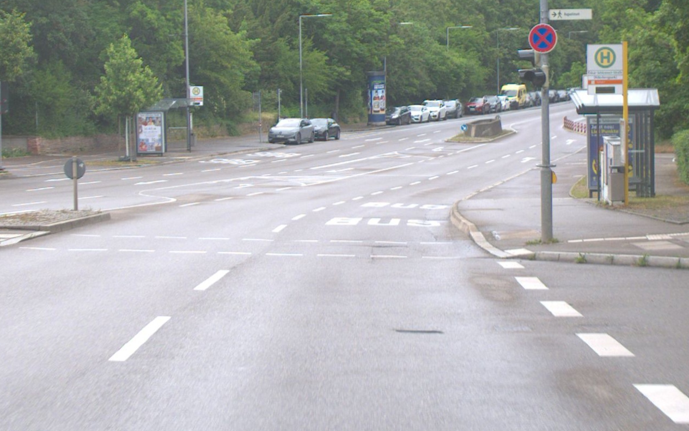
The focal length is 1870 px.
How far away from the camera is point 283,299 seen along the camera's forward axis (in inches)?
704

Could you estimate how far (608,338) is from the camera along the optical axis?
47.3ft

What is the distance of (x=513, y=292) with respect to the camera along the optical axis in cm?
1878

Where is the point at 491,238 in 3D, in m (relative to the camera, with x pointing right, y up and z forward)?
(2.30, -0.36, 29.23)

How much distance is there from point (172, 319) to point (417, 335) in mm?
2233

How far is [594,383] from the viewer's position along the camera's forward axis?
11.8m

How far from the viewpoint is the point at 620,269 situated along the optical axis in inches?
863

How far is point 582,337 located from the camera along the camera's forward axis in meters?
14.5

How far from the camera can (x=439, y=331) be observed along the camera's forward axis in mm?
15120

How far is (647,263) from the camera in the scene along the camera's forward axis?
72.5 ft

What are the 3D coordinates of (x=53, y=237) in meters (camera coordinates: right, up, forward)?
(-4.43, -0.33, 28.28)

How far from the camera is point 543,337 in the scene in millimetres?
14476

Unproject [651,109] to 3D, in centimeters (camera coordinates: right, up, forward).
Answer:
(767, 264, 4672)
